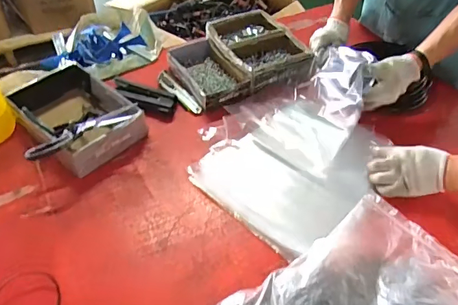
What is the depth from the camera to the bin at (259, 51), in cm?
102.7
